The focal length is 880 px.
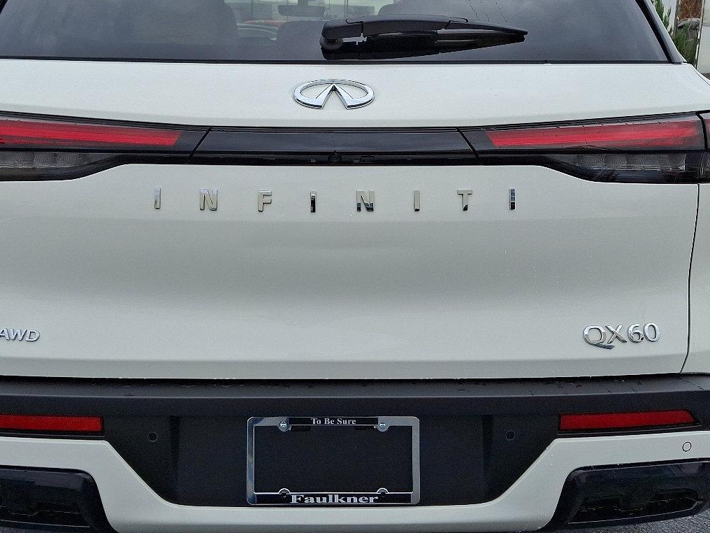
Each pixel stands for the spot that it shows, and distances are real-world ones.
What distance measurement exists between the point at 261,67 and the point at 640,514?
50.6 inches

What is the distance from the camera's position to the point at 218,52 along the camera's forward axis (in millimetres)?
1910

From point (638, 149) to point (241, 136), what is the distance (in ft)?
2.71

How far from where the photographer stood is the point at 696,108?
193 cm

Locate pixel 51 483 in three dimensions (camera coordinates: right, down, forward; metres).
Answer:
(-0.64, 0.46, 1.83)

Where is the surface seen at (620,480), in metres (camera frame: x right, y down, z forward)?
(0.56, 0.45, 1.93)

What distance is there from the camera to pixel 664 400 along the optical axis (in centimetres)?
191

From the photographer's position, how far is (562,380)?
1.91 m

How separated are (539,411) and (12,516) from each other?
1.16 metres

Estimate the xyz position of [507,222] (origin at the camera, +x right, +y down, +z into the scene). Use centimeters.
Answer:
(31, -9, 183)

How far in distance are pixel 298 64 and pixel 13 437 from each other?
3.27 feet

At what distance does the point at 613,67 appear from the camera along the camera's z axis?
1.98m

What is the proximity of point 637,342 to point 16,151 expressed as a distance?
1364mm

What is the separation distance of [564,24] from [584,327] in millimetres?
697

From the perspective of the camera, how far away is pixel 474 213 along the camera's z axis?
1814 mm

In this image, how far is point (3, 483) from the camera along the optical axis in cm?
184

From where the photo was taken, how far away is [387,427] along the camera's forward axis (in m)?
1.88

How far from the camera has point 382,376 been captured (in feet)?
6.10
